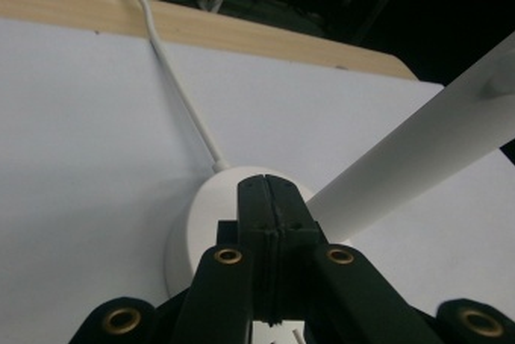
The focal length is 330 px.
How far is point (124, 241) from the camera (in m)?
0.154
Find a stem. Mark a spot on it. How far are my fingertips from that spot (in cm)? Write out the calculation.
Where the fingertips would meet: at (263, 200), depth ≈ 11.2 cm
Stem: at (433, 140), depth ≈ 9.2 cm
Ahead = object depth - fingertip depth = 9.2 - 11.2 = -2.0 cm
Right of the fingertips ≈ 4.7 cm
Down from the fingertips ≈ -1.8 cm
Straight-line distance = √(ahead² + right² + down²) = √((-2.0)² + 4.7² + (-1.8)²) = 5.4 cm
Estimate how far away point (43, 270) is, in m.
0.132
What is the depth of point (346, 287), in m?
0.060
